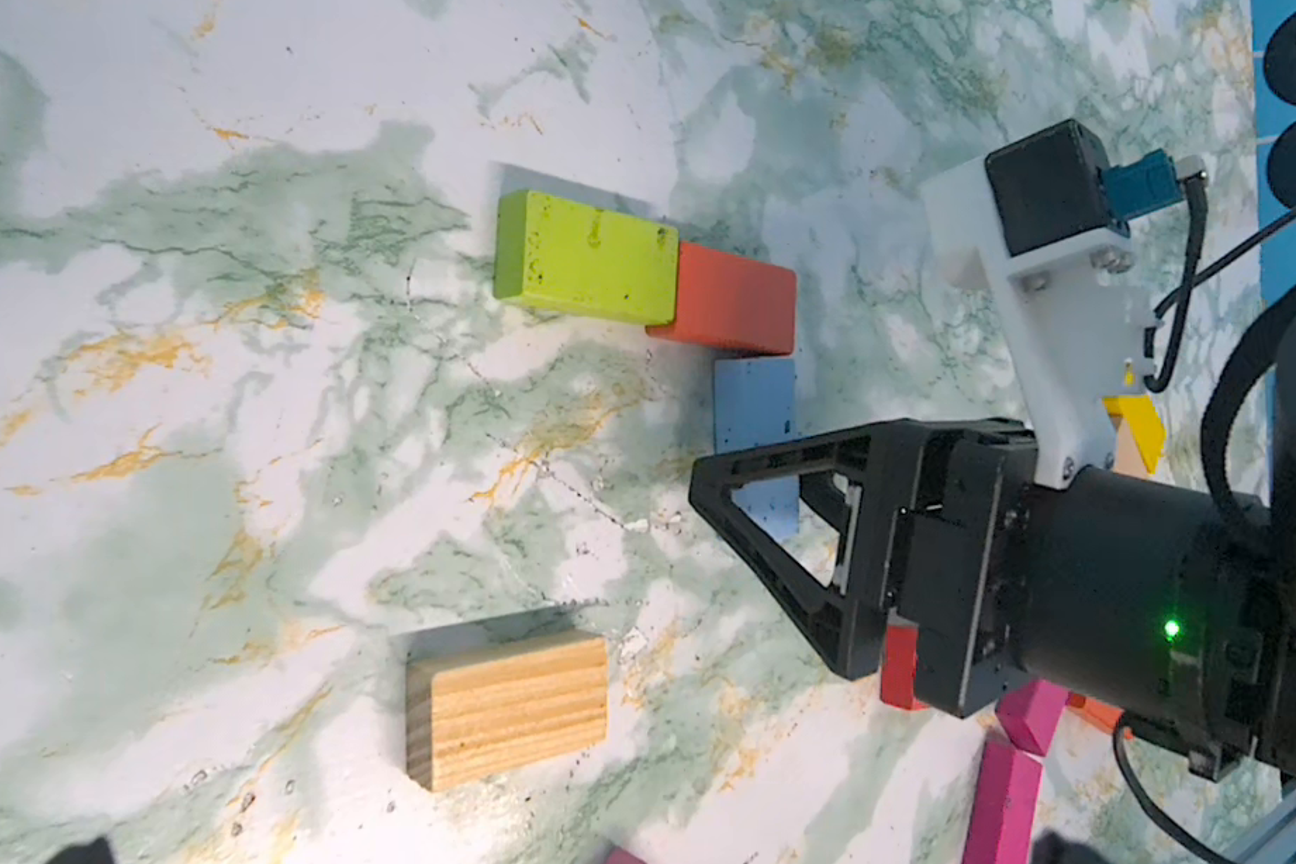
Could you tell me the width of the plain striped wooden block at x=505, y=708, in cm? 3.2cm.
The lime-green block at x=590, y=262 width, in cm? 3.0cm.
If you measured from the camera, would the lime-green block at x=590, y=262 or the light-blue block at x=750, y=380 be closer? The lime-green block.
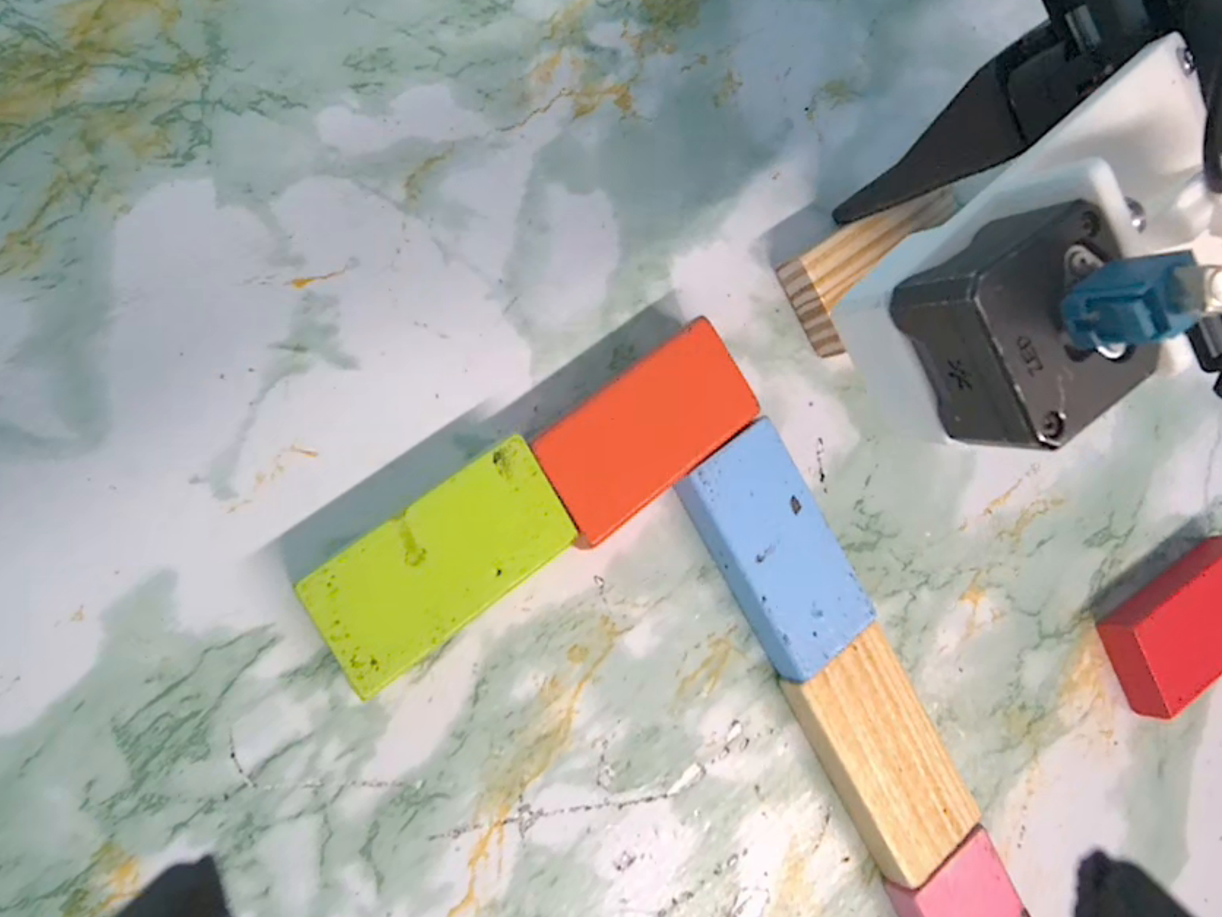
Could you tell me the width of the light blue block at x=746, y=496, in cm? 3.1cm.
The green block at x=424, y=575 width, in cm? 2.8cm.
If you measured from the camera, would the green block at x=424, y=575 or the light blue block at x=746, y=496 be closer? The green block.
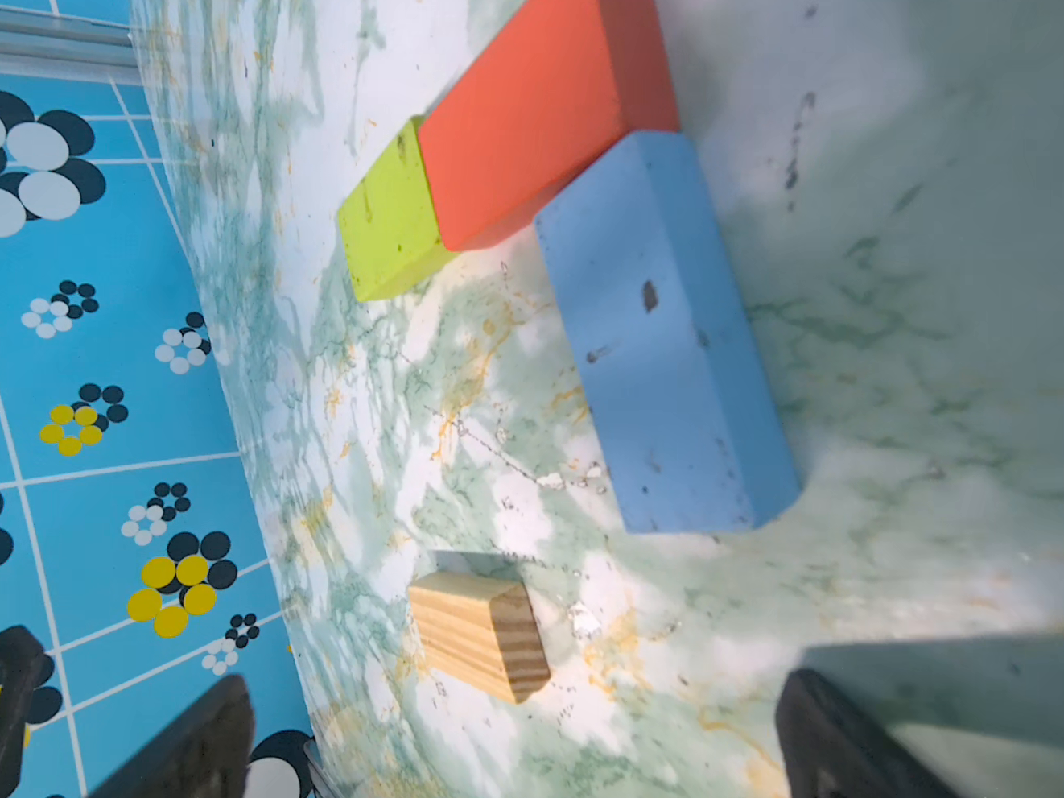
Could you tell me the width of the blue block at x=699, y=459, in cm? 3.0cm.
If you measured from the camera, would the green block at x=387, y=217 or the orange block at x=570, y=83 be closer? The orange block.
